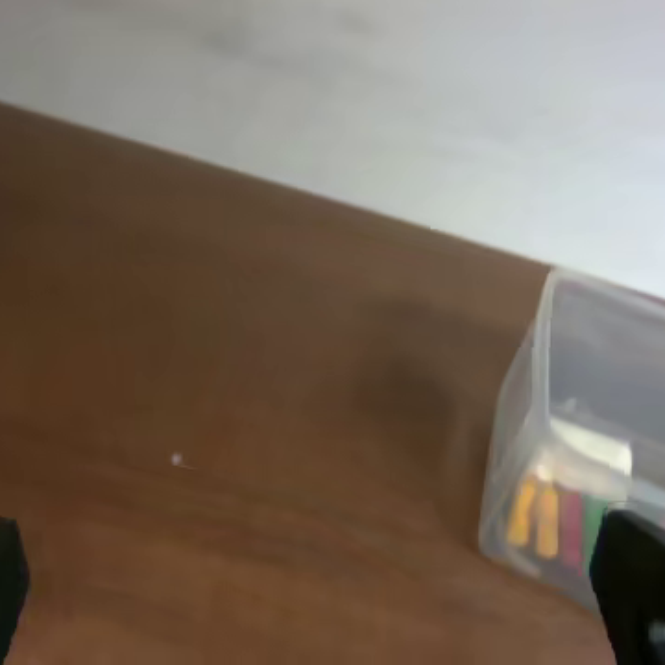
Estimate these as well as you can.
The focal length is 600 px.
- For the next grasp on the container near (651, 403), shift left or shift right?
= right
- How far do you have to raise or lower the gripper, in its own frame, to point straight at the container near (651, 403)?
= 15.6 cm down
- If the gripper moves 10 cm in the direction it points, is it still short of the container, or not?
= yes
